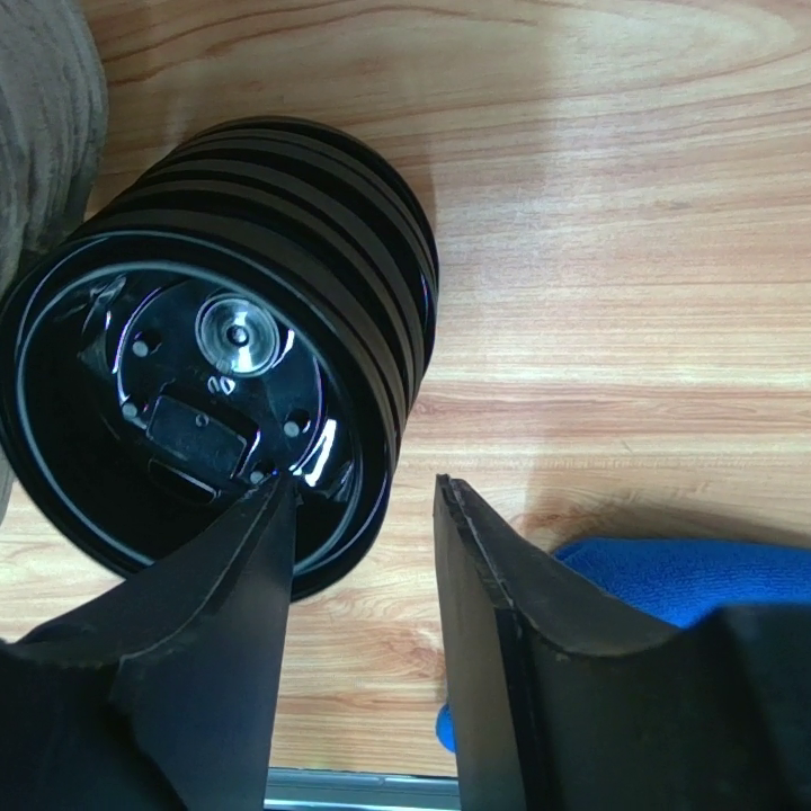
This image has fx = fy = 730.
Input: Please say if the blue cloth at (754, 584) is on the left or right of the tool.
(a) right
(b) left
Output: a
Input: Report the depth value at the blue cloth at (754, 584).
(a) 42 cm
(b) 25 cm
Output: b
